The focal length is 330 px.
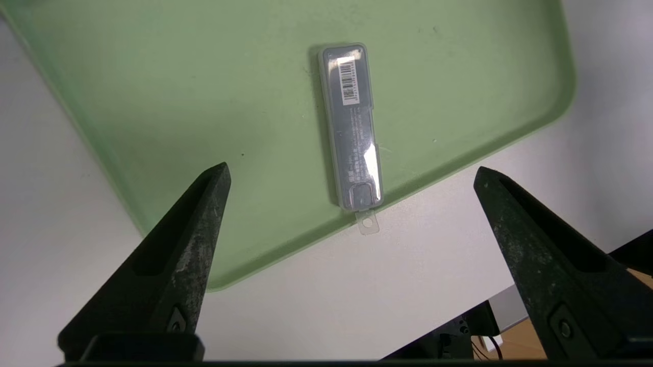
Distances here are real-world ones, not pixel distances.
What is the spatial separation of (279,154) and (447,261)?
0.610 ft

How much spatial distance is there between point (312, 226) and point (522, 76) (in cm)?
22.8

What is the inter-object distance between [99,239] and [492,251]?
1.115 feet

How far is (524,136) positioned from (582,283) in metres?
0.261

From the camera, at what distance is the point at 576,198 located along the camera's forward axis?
32.7cm

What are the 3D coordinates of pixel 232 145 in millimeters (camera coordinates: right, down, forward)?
(-71, -30, 249)

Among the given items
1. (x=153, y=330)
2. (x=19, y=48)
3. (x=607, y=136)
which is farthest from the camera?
(x=607, y=136)

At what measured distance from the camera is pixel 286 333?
288 millimetres

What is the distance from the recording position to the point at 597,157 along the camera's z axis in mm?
323

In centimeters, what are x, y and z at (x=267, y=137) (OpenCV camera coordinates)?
(-4.5, -3.7, 25.3)

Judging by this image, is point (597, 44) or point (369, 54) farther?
point (597, 44)

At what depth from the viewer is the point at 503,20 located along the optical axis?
27.8cm

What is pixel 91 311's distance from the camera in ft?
0.215

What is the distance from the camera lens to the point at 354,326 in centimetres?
30.1

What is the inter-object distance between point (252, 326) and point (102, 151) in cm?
18.1

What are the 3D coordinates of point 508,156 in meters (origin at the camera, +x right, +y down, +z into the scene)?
(0.169, -0.027, 0.302)

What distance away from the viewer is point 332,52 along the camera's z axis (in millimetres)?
238

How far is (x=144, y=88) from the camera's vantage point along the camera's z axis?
0.230 m

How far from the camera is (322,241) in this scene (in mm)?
279

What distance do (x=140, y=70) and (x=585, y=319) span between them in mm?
267

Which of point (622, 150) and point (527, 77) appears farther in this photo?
point (622, 150)

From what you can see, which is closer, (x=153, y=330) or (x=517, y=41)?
(x=153, y=330)

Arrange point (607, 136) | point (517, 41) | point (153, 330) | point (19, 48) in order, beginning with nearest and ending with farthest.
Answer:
point (153, 330), point (19, 48), point (517, 41), point (607, 136)
